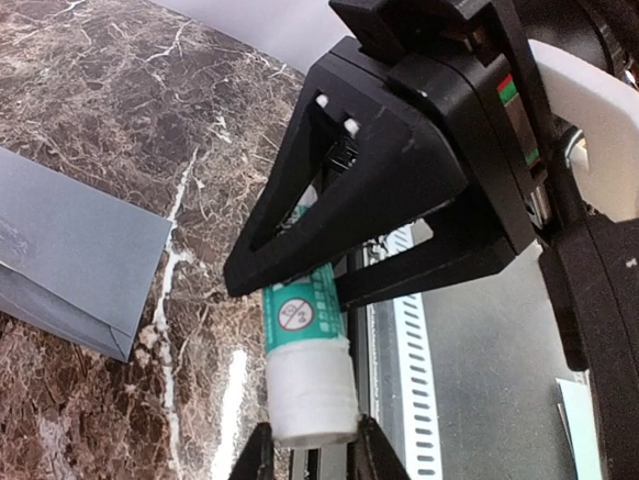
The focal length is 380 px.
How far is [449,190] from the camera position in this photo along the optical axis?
7.9 centimetres

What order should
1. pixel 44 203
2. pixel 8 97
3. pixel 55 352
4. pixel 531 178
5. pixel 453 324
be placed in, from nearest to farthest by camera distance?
pixel 531 178 → pixel 55 352 → pixel 44 203 → pixel 8 97 → pixel 453 324

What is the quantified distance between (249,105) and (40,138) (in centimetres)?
24.1

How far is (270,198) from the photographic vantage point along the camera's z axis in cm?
11.5

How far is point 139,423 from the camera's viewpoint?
163 millimetres

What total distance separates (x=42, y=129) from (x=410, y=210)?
0.291 meters

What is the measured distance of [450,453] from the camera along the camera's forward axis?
0.254 meters

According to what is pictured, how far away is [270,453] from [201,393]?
0.135m

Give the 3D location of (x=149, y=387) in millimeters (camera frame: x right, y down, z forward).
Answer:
(-91, 79, 178)

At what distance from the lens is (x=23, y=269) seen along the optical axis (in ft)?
0.546

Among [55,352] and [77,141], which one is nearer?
[55,352]

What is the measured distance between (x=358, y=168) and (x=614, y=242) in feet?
0.181

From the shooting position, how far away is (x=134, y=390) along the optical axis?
6.78 inches

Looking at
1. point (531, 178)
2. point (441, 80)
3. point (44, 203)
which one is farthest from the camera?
point (44, 203)

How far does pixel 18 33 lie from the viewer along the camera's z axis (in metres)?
0.273

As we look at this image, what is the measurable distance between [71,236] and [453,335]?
336mm

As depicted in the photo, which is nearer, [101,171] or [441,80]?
[441,80]

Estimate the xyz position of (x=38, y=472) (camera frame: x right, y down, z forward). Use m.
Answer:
(-0.129, 0.109, 0.117)

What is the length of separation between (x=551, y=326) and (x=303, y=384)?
22.11 inches

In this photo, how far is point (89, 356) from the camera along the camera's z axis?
0.552ft

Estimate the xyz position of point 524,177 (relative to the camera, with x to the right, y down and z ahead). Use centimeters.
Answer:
(5.2, -1.6, 8.6)

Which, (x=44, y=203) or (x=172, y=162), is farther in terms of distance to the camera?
(x=172, y=162)

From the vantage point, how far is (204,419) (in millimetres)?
184
